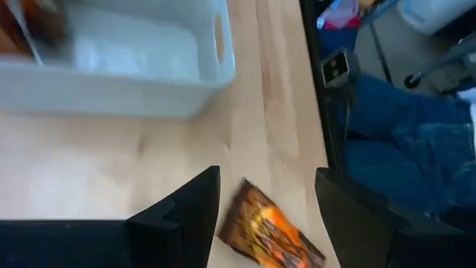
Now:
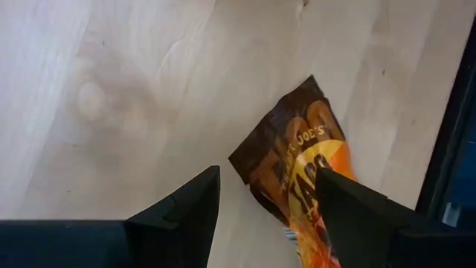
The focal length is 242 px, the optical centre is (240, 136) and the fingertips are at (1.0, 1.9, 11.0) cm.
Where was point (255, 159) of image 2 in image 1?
[228, 232]
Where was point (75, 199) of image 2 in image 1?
out of view
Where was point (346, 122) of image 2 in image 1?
[274, 194]
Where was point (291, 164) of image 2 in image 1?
[249, 229]
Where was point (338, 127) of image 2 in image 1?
[268, 200]
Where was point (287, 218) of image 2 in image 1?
[256, 258]
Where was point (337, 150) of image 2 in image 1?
[273, 212]
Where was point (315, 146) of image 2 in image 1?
[259, 215]
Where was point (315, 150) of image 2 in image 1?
[260, 217]
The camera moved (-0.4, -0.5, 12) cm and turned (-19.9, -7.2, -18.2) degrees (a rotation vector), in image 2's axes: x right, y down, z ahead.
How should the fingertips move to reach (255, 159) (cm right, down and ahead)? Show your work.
In image 1: (228, 232)
Lens distortion: small, but the parallax is too slight for a reliable depth
Depth ≈ 12.8 cm
Right of the camera = (x - centre x) · depth / focal length = (255 - 240) · 12.8 / 242 = 0.8 cm
Down from the camera = (y - centre y) · depth / focal length = (159 - 136) · 12.8 / 242 = 1.2 cm
Offset = (right, down, depth) - fingertips = (0.8, 1.2, 12.8) - (1.0, 1.9, 11.0) = (-0.2, -0.7, 1.8) cm
Between the fingers? no
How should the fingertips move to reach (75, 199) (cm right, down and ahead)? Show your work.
In image 1: out of view, so can't triangulate
Depth ≈ 10.4 cm
Right of the camera = (x - centre x) · depth / focal length = (75 - 240) · 10.4 / 242 = -7.1 cm
Down from the camera = (y - centre y) · depth / focal length = (199 - 136) · 10.4 / 242 = 2.7 cm
Offset = (right, down, depth) - fingertips = (-7.1, 2.7, 10.4) - (1.0, 1.9, 11.0) = (-8.1, 0.8, -0.6) cm
Between the fingers? no
